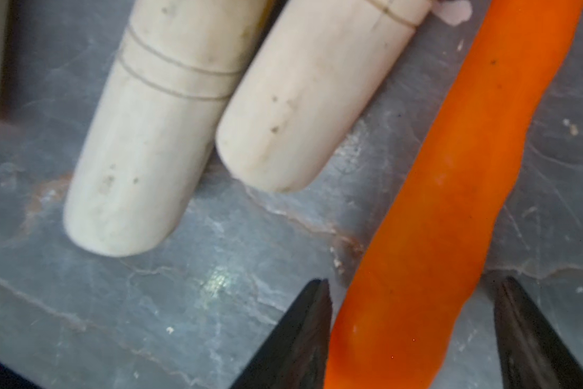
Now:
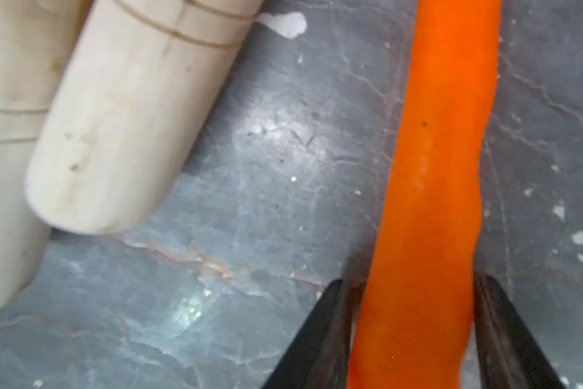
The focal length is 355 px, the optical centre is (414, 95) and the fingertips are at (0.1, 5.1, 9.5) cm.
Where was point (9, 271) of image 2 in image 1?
[169, 217]
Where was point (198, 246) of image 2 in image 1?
[334, 218]
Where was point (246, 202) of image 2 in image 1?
[386, 180]
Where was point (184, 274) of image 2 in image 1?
[317, 243]
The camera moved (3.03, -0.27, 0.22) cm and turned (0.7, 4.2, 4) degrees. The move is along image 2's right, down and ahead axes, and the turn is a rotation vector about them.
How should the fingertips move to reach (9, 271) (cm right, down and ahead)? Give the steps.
Match in image 1: (169, 217)
Lens distortion: small
Without the rotation = (169, 217) rotated by (-0.7, -4.2, -4) degrees = (137, 248)
Parallax in x = 137 - 9 = 128 px
Pixels from centre = 137 - 414 = -277 px
Depth = (focal length × move right - pixels from centre × move ahead) / parallax = (355 × 3.03 - (-277) × 0.22) / 128 = (1075.65 - (-60.94)) / 128 = 1136.59 / 128 = 8.9 cm
Right of the camera ≈ -10.2 cm
Down from the camera ≈ 4.1 cm
Offset = (right, down, depth) - fingertips = (-10.2, 4.1, 8.9) - (0.1, 5.1, 9.5) = (-10.3, -1.0, -0.6) cm
Between the fingers? no
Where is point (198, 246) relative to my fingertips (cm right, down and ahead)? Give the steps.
Match in image 1: (334, 218)
Lens distortion: small
Without the rotation = (334, 218) rotated by (-0.7, -4.2, -4) degrees = (315, 232)
Parallax in x = 315 - 198 = 117 px
Pixels from centre = 315 - 414 = -99 px
Depth = (focal length × move right - pixels from centre × move ahead) / parallax = (355 × 3.03 - (-99) × 0.22) / 117 = (1075.65 - (-21.78)) / 117 = 1097.43 / 117 = 9.4 cm
Right of the camera ≈ -5.7 cm
Down from the camera ≈ 3.7 cm
Offset = (right, down, depth) - fingertips = (-5.7, 3.7, 9.4) - (0.1, 5.1, 9.5) = (-5.8, -1.4, -0.1) cm
Between the fingers? no
